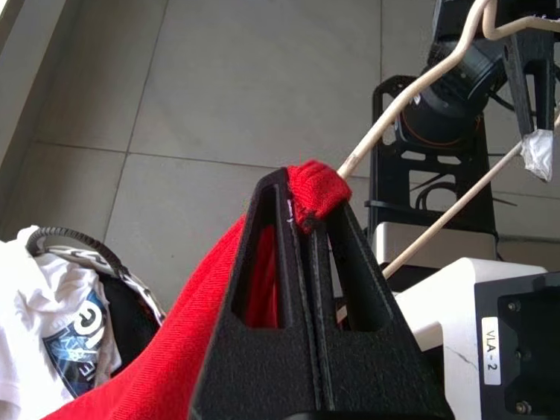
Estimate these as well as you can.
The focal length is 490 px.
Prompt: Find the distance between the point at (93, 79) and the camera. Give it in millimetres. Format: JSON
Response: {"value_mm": 1230}

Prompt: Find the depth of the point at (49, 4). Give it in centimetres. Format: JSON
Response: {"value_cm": 116}

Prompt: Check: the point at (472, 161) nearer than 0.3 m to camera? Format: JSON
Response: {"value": false}

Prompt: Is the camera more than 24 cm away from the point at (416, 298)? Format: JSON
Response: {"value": true}

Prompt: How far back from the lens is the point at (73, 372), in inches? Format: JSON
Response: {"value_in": 24}

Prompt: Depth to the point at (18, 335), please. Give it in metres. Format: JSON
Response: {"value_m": 0.64}

